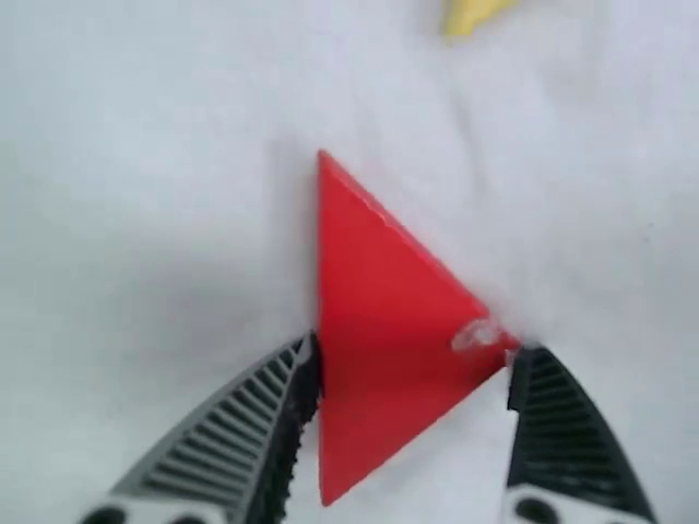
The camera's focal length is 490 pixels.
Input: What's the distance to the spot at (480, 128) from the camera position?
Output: 9.8 centimetres
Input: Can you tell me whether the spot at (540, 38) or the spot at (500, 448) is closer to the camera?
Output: the spot at (540, 38)
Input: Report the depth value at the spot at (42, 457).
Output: 14.2 centimetres
